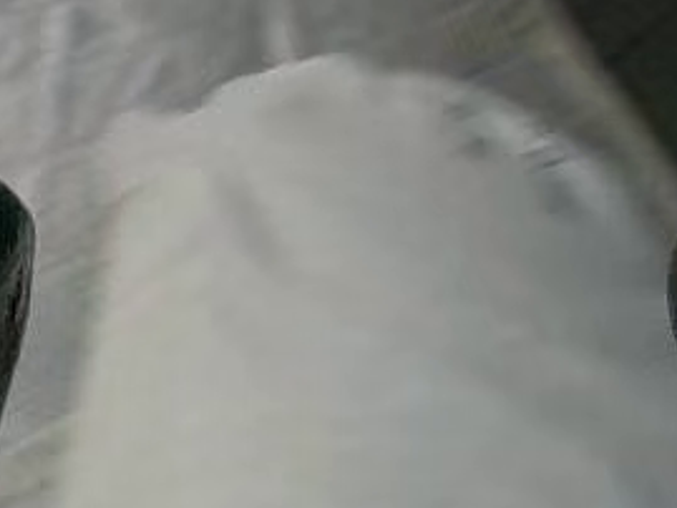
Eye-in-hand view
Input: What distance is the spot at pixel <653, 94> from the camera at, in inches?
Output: 36.1
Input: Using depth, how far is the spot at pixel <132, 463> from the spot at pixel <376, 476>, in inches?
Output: 3.6
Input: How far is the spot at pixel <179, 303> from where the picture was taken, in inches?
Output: 17.5
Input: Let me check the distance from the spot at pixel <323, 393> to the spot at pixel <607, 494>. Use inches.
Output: 4.2
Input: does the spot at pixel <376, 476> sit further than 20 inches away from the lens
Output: No
